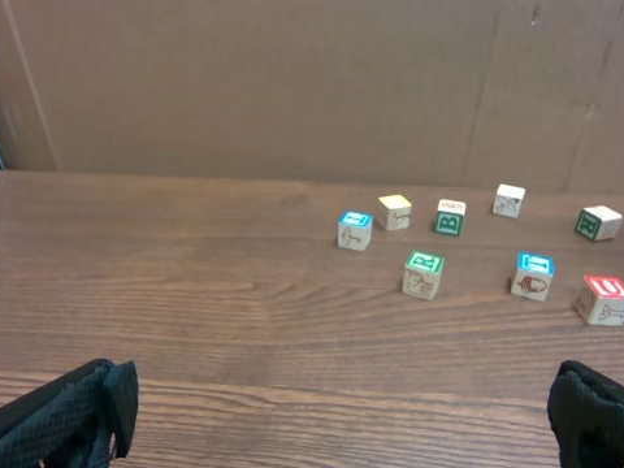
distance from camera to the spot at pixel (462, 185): 62.1 cm.
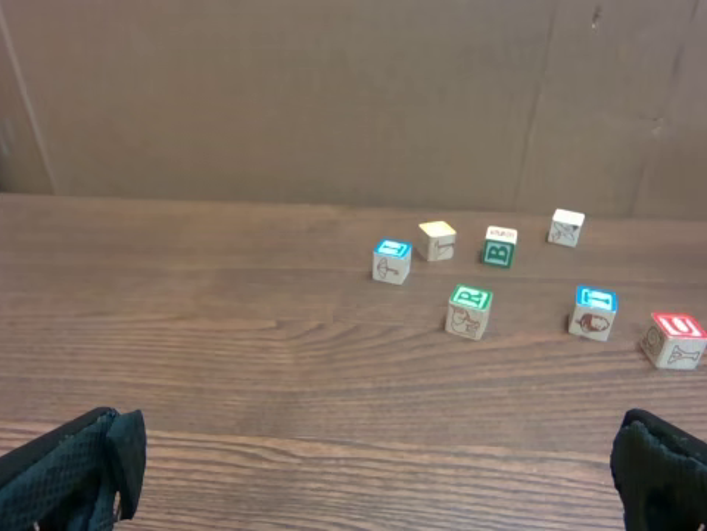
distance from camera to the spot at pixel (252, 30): 54.6 cm.
